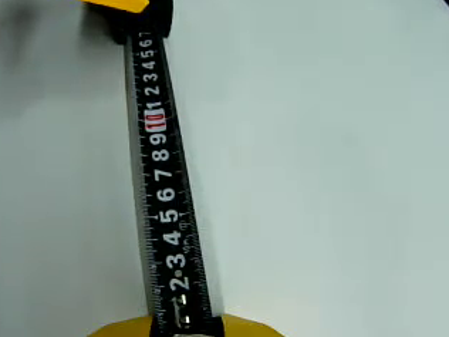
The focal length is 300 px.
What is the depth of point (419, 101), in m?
0.169
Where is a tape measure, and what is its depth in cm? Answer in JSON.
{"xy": [181, 306], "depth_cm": 10.9}
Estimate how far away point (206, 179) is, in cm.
15.3
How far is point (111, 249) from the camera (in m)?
0.141
